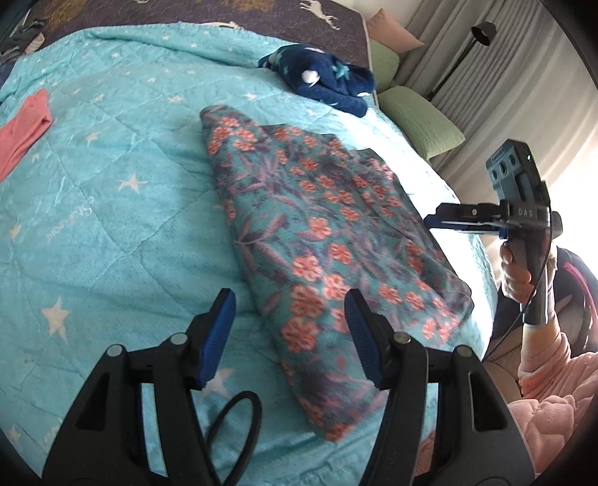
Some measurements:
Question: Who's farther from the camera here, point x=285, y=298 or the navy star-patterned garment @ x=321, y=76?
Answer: The navy star-patterned garment @ x=321, y=76.

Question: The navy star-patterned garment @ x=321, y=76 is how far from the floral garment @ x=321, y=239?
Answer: About 38.7 cm.

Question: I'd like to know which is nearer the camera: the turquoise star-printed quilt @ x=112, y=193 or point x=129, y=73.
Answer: The turquoise star-printed quilt @ x=112, y=193.

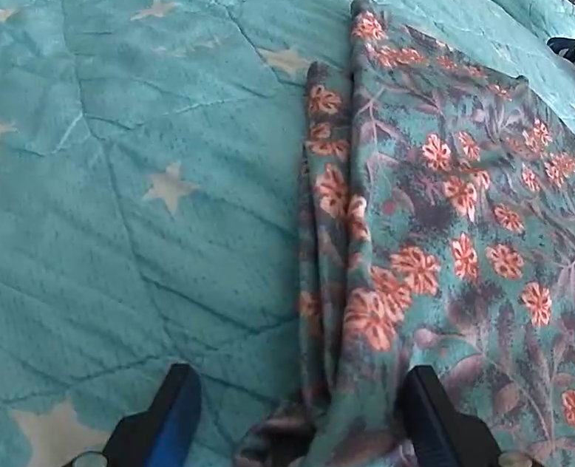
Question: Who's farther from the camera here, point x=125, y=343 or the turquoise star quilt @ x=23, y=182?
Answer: The turquoise star quilt @ x=23, y=182.

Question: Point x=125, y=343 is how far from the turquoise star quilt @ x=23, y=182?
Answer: About 8.0 cm.

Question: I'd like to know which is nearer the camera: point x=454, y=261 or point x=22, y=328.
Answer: Point x=22, y=328.

